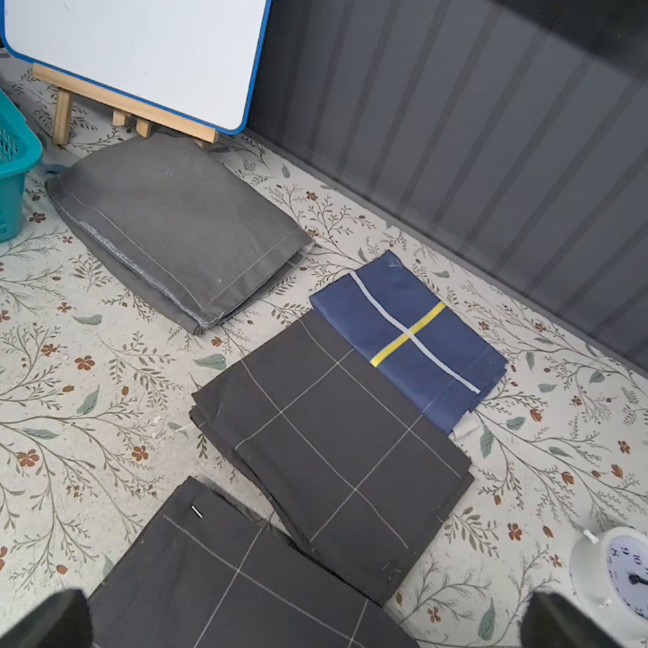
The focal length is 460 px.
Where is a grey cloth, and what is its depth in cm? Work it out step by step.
Location: (178, 228)
Endpoints: (97, 151), (254, 294)
Apparent size = √((254 - 97)² + (294 - 151)²) = 212 px
Physical size ≈ 25.5 cm
Depth = focal length · physical size / apparent size = 460 · 25.5 / 212 = 55.3 cm
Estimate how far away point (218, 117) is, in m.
0.547
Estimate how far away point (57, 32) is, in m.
0.524
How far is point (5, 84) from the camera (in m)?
0.640
